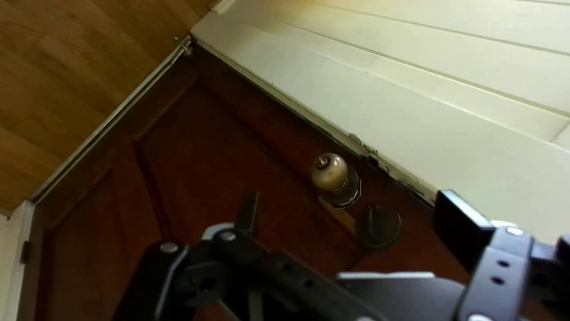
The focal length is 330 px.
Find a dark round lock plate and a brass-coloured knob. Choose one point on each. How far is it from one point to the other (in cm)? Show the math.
Dark round lock plate: at (379, 223), depth ≈ 43.4 cm
Brass-coloured knob: at (329, 170), depth ≈ 44.1 cm
Difference in the image plane ≈ 9.6 cm
Depth difference = 44.1 − 43.4 = 0.7 cm
Straight-line distance = √(difference in the image plane² + depth difference²) = √(9.6² + 0.7²) = 9.6 cm
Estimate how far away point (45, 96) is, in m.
1.09
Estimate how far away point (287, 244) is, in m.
0.53
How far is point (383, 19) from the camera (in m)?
0.62
